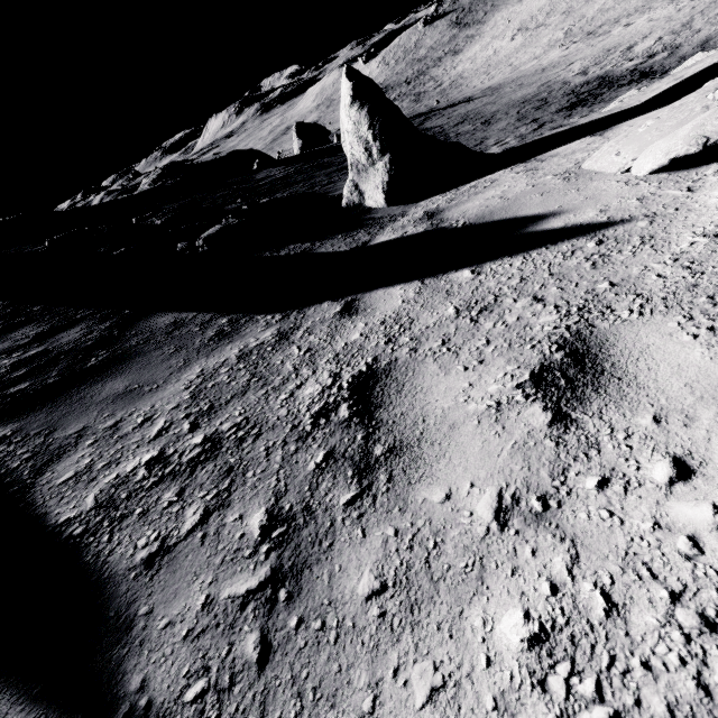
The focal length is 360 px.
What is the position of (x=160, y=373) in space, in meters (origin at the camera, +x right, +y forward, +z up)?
(-1.78, 3.22, -0.13)

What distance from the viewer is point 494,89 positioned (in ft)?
93.6

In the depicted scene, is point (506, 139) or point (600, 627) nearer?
point (600, 627)

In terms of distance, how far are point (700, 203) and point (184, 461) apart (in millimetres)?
3665

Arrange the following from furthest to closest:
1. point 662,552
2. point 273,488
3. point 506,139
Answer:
point 506,139, point 273,488, point 662,552

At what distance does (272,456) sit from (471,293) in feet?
5.80

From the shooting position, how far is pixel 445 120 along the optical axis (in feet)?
70.9

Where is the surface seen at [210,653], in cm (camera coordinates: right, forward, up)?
(-48, 116, -95)

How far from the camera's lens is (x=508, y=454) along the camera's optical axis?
4.63 ft

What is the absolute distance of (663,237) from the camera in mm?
2254

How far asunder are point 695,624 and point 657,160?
140 inches

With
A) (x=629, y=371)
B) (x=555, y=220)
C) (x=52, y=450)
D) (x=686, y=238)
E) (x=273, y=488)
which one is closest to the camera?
(x=629, y=371)

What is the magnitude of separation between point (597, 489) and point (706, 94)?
4.06 metres

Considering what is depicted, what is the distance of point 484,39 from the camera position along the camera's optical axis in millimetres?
72562

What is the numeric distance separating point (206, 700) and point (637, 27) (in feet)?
125

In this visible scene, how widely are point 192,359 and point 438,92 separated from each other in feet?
222

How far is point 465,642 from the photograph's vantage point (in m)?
0.98

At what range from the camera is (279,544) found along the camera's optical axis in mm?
1444

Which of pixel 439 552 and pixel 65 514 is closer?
pixel 439 552

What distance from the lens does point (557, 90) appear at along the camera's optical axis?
1866 centimetres

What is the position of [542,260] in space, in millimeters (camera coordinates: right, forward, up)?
(1334, 2611, 714)

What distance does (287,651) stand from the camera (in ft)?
3.66

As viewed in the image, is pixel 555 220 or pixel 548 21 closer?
pixel 555 220
